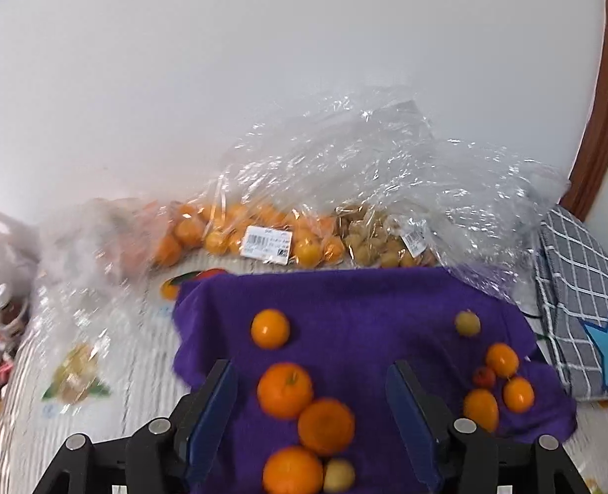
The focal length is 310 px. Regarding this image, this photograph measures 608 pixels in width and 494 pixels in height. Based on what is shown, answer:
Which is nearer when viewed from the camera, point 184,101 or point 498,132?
point 184,101

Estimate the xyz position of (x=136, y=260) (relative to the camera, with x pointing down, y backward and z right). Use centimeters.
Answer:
(1.0, -29.2, -17.9)

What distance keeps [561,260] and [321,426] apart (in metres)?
0.398

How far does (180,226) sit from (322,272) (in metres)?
0.194

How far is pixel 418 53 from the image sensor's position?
0.336 metres

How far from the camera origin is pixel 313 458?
0.542 ft

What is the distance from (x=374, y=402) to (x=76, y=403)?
0.908ft

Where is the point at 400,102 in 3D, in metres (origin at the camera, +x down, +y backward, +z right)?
(-0.208, -0.379, 0.132)

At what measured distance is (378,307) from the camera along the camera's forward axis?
1.000 ft

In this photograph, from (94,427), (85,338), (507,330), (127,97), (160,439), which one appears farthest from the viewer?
(127,97)

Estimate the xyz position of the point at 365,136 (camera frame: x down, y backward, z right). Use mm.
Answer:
(-140, -361, 76)

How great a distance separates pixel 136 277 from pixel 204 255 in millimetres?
98

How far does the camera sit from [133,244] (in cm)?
29.5

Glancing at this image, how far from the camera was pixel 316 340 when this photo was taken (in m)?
0.272

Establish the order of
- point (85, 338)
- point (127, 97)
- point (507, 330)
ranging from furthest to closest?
point (127, 97) → point (507, 330) → point (85, 338)

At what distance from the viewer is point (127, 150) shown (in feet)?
1.197

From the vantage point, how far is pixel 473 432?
0.062 metres

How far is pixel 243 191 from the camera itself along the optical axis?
1.182 ft

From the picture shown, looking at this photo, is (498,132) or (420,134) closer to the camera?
(420,134)

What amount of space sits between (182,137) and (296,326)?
291 millimetres

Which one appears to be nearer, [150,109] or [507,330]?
[507,330]

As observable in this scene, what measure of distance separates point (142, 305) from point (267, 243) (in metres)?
0.159

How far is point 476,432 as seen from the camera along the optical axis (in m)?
0.061
